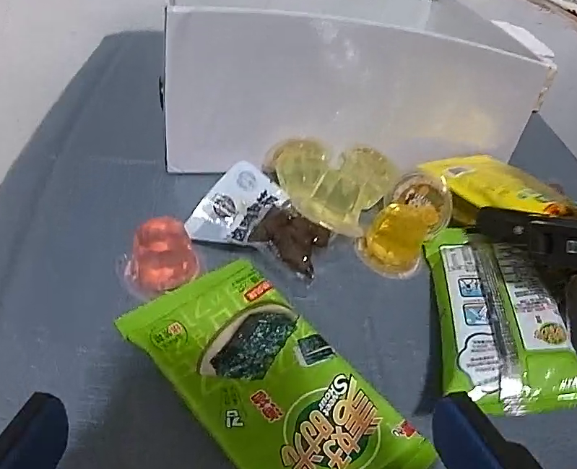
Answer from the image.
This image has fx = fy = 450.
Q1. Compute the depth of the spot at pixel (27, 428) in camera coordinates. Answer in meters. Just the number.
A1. 0.077

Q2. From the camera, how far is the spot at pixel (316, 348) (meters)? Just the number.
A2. 0.204

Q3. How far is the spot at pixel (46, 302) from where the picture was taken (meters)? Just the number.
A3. 0.213

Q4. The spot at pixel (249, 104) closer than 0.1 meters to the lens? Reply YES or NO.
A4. NO

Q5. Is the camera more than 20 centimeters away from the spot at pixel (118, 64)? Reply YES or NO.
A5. YES

